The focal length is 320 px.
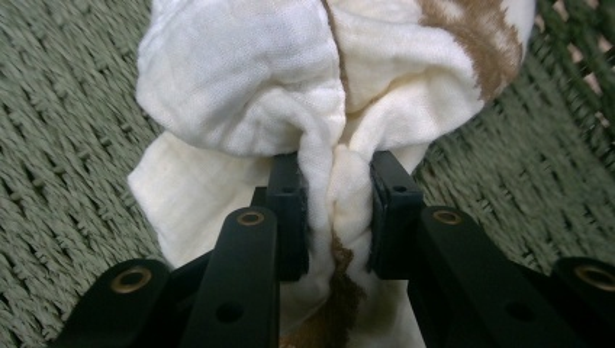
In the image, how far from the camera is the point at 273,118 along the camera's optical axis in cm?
8.9

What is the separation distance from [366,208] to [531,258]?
8.3cm

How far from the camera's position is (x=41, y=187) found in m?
0.127

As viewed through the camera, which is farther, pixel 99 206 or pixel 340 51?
pixel 99 206

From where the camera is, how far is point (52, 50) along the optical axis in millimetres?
126

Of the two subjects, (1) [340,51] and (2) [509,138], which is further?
(2) [509,138]

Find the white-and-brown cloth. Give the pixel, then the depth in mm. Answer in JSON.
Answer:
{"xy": [247, 80], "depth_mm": 82}

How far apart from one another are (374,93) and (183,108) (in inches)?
2.13

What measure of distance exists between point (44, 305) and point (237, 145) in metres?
0.114

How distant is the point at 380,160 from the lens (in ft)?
0.305

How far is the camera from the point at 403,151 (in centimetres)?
10.2

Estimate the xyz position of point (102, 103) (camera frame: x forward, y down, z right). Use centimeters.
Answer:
(12.6, -2.8, -8.3)

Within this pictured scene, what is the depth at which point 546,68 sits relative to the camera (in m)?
0.118

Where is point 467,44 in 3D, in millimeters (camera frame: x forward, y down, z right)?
(85, -35, 43)

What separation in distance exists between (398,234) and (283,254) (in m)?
0.030

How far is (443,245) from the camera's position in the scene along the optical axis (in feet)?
0.211

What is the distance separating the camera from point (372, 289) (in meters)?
0.091

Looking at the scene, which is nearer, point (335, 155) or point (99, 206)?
point (335, 155)
